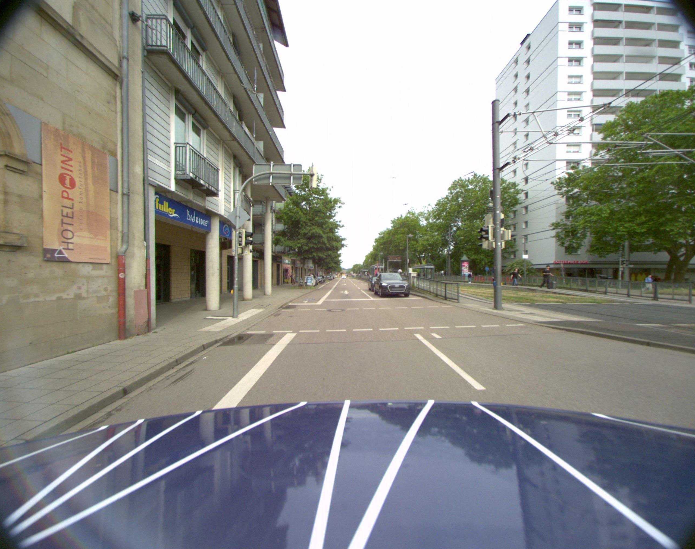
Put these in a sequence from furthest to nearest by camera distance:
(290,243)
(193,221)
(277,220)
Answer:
(277,220) > (290,243) > (193,221)

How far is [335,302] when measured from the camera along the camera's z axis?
47.9 feet

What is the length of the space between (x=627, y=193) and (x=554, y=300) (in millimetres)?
26975

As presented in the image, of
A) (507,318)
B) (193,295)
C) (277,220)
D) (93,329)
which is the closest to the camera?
(93,329)

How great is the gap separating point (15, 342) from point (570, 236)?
160 feet

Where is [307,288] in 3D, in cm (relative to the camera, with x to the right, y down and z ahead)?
(-445, 156, 2767)

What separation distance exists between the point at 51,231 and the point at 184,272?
10.7 metres

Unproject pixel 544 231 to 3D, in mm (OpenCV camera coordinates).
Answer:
(33934, -7474, 42775)

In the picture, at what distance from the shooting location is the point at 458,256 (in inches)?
2384

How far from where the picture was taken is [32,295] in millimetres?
3850

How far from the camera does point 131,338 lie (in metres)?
5.59

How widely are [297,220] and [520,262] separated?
35730 mm

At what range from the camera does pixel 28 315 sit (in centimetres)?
378

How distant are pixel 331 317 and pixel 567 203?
162 feet

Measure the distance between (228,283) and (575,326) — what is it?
21.0 metres

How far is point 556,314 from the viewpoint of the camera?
9.20 m

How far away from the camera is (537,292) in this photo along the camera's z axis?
17.9 metres

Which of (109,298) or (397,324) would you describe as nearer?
(109,298)

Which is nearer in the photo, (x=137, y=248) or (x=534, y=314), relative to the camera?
(x=137, y=248)

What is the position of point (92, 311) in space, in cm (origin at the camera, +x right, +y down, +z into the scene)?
(-490, 71, 475)

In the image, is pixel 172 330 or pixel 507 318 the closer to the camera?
pixel 172 330

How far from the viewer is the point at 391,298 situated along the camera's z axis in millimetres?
15875

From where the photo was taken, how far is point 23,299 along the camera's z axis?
3.73m
